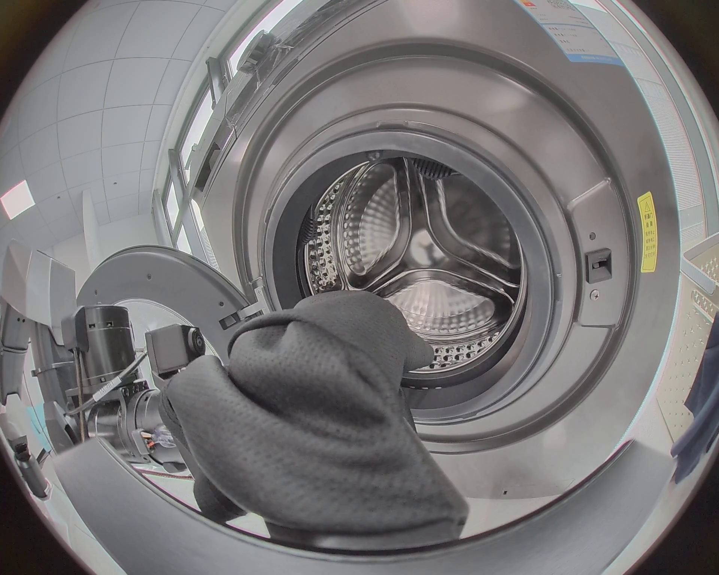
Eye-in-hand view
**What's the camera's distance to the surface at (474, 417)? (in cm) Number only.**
17

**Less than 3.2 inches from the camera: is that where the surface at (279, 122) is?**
No.

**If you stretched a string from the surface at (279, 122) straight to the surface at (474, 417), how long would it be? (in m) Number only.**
0.38

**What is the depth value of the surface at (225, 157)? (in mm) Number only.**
211

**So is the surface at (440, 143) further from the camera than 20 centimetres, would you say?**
No.

